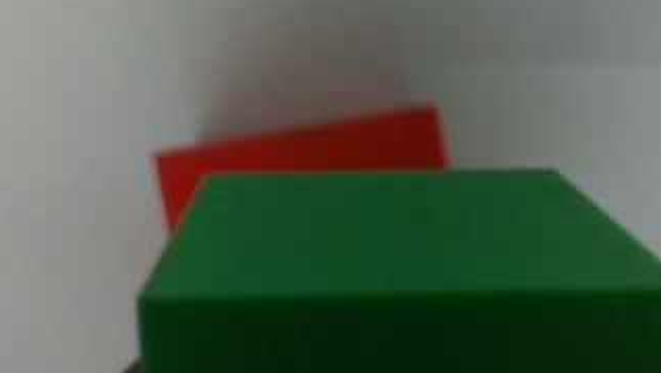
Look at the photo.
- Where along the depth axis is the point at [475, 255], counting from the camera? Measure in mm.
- about 105 millimeters
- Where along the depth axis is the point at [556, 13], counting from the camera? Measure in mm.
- about 209 millimeters
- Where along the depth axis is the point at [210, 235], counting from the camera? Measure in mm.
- about 112 millimeters
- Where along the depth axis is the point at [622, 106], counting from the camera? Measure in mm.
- about 211 millimeters
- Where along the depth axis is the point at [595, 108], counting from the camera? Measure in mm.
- about 210 millimeters
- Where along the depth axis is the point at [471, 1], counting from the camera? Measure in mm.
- about 208 millimeters
